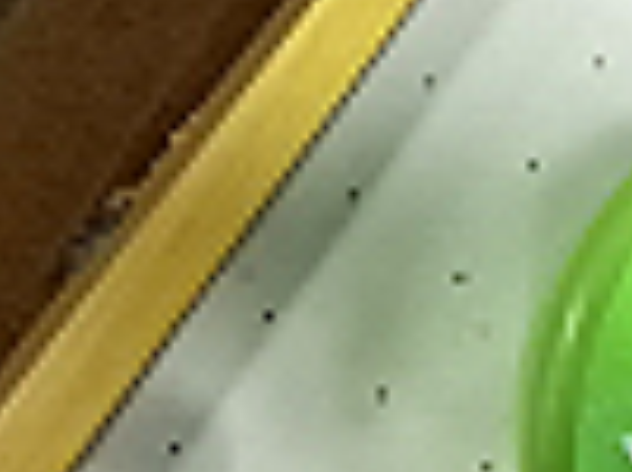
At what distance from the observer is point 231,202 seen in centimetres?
13.0

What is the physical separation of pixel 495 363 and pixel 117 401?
2.70 inches

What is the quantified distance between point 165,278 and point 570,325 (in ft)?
0.192

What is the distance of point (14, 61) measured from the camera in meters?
0.885

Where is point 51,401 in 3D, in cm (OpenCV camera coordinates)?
(-3.5, 2.2, 12.6)

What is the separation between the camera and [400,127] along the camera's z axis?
0.154 meters

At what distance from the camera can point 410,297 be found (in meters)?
0.156

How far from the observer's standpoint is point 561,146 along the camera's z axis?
0.162 metres

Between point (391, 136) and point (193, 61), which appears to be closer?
point (391, 136)

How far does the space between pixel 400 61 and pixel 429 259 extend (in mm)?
37

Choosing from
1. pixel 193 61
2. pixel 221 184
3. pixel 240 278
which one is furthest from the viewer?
pixel 193 61

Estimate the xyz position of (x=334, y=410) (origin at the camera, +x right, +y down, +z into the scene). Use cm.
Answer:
(0.4, 3.1, 15.4)

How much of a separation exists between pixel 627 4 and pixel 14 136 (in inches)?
31.68

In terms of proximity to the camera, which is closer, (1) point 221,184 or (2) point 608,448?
(1) point 221,184

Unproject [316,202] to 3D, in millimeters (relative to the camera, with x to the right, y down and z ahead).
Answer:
(0, -6, 152)

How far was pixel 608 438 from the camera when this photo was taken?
0.157 metres

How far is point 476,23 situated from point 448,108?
0.68 inches

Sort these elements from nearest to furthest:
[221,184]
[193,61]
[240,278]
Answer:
[221,184] → [240,278] → [193,61]

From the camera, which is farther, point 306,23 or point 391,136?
point 391,136

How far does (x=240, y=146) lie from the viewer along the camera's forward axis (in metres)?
0.130

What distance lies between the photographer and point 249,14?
927 millimetres

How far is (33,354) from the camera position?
135 millimetres

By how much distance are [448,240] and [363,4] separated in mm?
47
